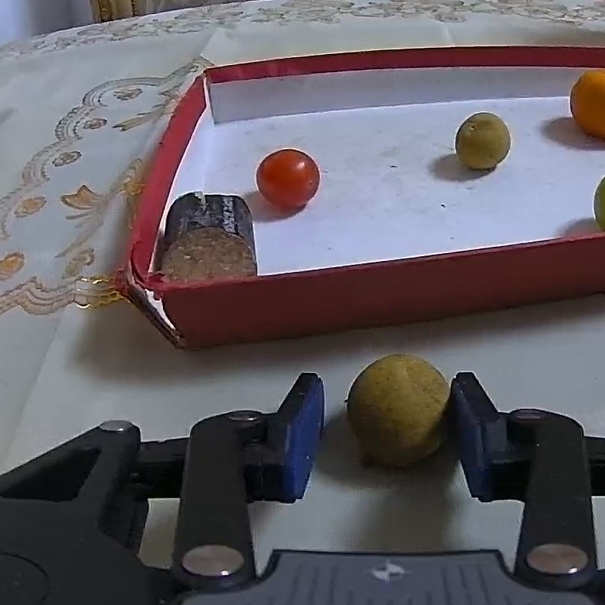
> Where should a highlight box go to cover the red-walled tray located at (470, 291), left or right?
Right
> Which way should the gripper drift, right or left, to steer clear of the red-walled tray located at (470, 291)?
Left
